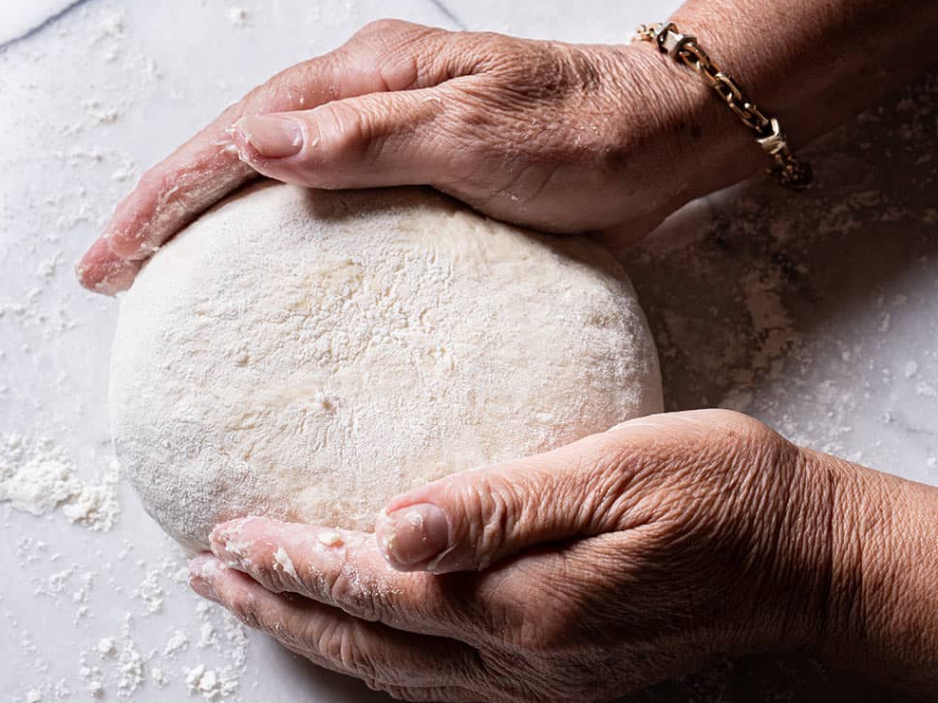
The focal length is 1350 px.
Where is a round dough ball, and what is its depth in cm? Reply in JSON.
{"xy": [362, 356], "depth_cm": 36.2}
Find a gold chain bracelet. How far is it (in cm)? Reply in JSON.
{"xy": [734, 100], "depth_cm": 39.8}
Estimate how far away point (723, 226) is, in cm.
43.9
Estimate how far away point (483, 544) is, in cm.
33.3
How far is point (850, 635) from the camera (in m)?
0.36
